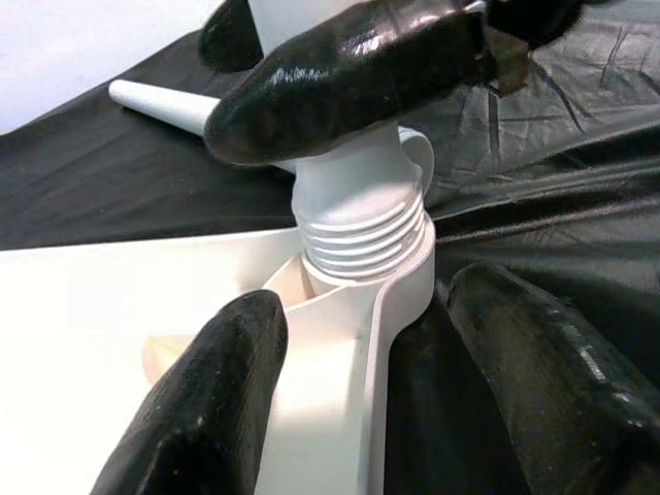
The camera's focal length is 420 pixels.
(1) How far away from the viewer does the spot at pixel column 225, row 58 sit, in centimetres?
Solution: 16.0 cm
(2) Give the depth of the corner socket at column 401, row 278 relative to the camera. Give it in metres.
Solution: 0.146 m
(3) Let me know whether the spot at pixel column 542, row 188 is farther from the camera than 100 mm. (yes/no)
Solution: Yes
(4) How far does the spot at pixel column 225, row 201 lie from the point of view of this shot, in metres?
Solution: 0.250 m
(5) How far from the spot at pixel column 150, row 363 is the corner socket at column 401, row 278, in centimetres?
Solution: 9.8 cm
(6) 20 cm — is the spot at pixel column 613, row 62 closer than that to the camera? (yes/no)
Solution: No
